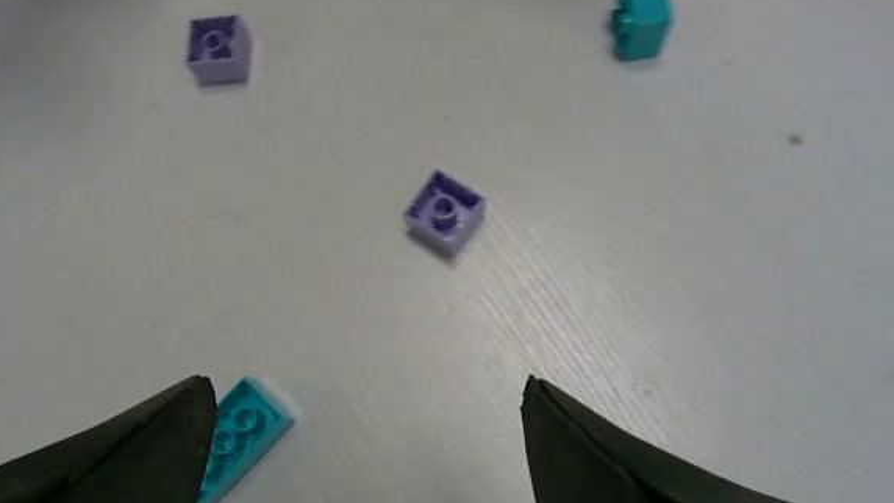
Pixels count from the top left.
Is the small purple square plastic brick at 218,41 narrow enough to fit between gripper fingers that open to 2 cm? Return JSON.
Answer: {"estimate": false}
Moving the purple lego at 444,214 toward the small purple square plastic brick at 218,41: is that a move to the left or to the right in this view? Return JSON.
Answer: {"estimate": "left"}
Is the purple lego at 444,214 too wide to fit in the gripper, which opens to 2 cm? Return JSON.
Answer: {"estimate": true}
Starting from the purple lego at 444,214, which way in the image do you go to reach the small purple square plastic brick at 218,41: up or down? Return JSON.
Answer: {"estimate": "up"}
